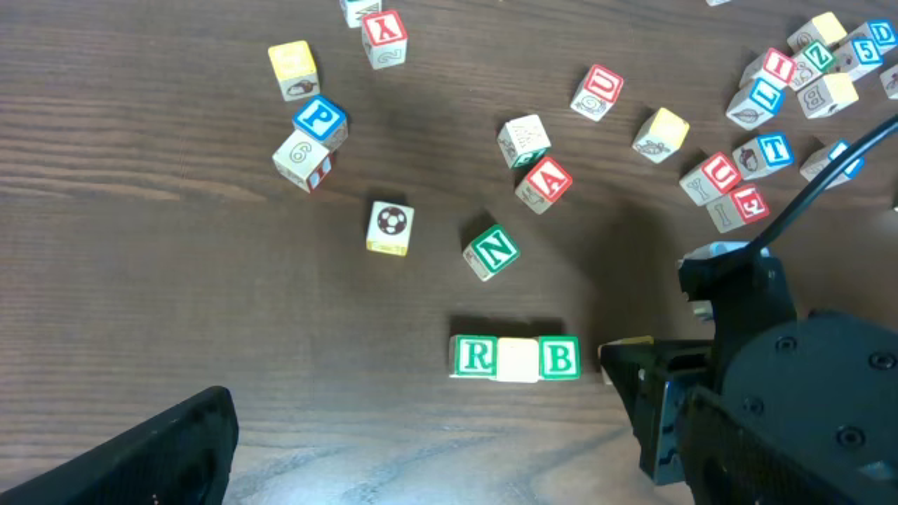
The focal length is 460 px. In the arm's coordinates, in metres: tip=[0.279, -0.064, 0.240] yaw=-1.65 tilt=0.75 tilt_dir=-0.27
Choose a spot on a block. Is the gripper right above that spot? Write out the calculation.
Block: at (291, 55)
Going straight down, the gripper lands at: (388, 390)
Offset right in the picture ≈ -0.089 m
Offset up in the picture ≈ 0.245 m
Picture right, in the arm's axes = (cos(yaw), sin(yaw)) = (cos(-1.65), sin(-1.65)) = (-0.079, -0.997)
Picture up, in the arm's axes = (-sin(yaw), cos(yaw)) = (0.997, -0.079)
Move = offset right * picture right + offset up * picture up = -0.089 * (-0.079, -0.997) + 0.245 * (0.997, -0.079) = (0.251, 0.069) m
Goal = tip + move = (0.279, -0.064) + (0.251, 0.069) = (0.530, 0.005) m
Length of the move = sqrt(0.251^2 + 0.069^2) = 0.260 m
Lined up (within 0.02 m)? 0.260 >= 0.02, so no
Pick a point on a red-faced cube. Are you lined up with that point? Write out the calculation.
Red-faced cube: at (547, 181)
Going straight down, the gripper lands at: (388, 390)
Offset right in the picture ≈ 0.114 m
Offset up in the picture ≈ 0.159 m
Picture right, in the arm's axes = (cos(yaw), sin(yaw)) = (cos(-1.65), sin(-1.65)) = (-0.079, -0.997)
Picture up, in the arm's axes = (-sin(yaw), cos(yaw)) = (0.997, -0.079)
Move = offset right * picture right + offset up * picture up = 0.114 * (-0.079, -0.997) + 0.159 * (0.997, -0.079) = (0.150, -0.126) m
Goal = tip + move = (0.279, -0.064) + (0.150, -0.126) = (0.429, -0.190) m
Length of the move = sqrt(0.150^2 + (-0.126)^2) = 0.196 m
Lined up (within 0.02 m)? 0.196 >= 0.02, so no
